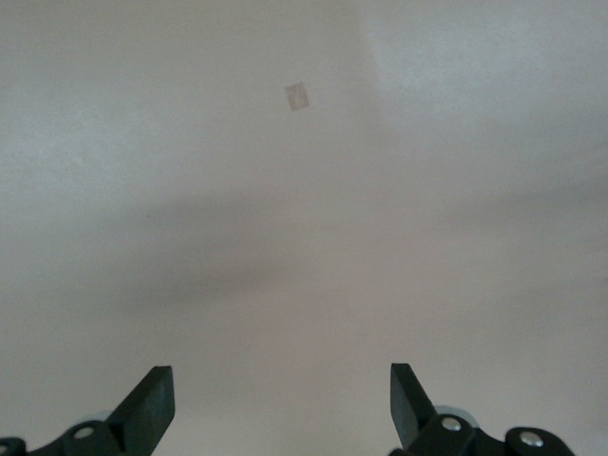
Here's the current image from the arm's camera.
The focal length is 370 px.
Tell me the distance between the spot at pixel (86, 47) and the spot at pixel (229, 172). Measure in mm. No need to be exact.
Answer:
222 millimeters
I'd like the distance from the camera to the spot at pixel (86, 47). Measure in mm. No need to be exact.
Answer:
438 millimeters
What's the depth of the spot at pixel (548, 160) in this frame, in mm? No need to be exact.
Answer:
468 millimeters
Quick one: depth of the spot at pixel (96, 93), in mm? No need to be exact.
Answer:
452 millimeters
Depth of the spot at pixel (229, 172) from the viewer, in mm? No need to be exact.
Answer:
476 millimeters
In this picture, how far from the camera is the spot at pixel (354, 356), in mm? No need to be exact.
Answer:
545 millimeters
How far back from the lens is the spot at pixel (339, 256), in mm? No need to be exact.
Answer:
505 millimeters
